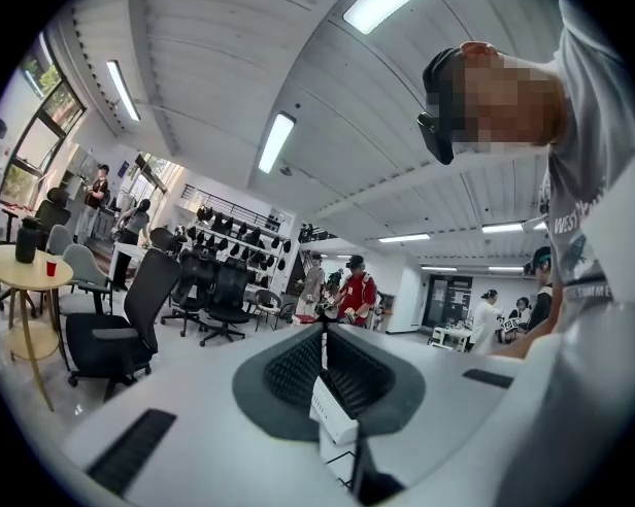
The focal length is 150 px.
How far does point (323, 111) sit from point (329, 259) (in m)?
4.896

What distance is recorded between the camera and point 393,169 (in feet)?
6.590

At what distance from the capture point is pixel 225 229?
2791mm

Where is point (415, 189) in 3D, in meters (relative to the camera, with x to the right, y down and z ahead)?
(1.626, -1.066, 2.201)

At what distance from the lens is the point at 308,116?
1534mm

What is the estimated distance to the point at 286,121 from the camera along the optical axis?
4.240ft

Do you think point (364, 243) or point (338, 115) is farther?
point (364, 243)

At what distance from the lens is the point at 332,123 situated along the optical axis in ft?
5.115

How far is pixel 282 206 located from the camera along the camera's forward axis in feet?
13.379

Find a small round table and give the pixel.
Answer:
(25, 270)

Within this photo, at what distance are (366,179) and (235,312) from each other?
9.433ft

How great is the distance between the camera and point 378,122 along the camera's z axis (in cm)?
136.8

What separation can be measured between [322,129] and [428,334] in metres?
6.924

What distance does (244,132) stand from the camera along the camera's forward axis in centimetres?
191.1

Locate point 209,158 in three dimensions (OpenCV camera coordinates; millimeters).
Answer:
(-2337, -2048, 2662)

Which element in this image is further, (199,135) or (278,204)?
(278,204)

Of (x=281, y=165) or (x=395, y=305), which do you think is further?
(x=395, y=305)

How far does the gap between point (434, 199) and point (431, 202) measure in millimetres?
116
